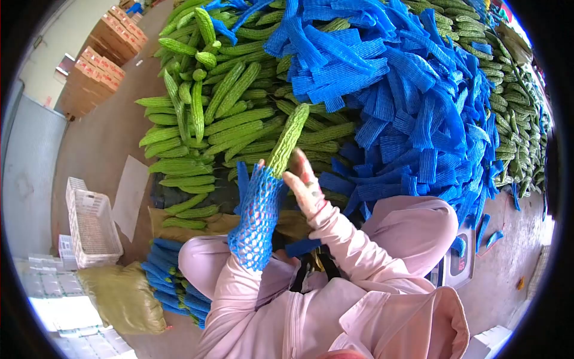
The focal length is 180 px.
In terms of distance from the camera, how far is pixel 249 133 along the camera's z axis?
687mm

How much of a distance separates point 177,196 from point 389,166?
0.972 m

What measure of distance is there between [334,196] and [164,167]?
74.6 cm

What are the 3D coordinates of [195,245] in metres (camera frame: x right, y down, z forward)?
(-0.193, 0.163, 0.367)

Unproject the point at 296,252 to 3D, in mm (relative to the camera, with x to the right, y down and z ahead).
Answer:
(61, 279, 605)

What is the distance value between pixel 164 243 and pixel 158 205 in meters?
0.220

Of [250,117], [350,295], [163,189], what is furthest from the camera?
[163,189]

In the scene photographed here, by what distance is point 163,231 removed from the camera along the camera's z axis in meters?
0.847

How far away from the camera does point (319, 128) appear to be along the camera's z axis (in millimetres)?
615

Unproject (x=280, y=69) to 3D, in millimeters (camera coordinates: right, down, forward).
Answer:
(3, -371, 578)

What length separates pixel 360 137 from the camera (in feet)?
1.646

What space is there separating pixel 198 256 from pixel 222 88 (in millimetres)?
551

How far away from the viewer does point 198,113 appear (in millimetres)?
566

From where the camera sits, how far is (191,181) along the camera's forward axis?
78.8 cm

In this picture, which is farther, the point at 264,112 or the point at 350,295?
the point at 264,112

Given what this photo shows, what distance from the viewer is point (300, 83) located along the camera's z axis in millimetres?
467

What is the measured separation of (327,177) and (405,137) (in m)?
0.293

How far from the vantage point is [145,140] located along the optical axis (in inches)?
25.03

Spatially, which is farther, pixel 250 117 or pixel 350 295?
pixel 250 117

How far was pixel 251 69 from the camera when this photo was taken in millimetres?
567

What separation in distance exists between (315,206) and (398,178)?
1.022 ft

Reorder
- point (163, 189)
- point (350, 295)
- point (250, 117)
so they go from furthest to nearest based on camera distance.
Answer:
point (163, 189), point (250, 117), point (350, 295)
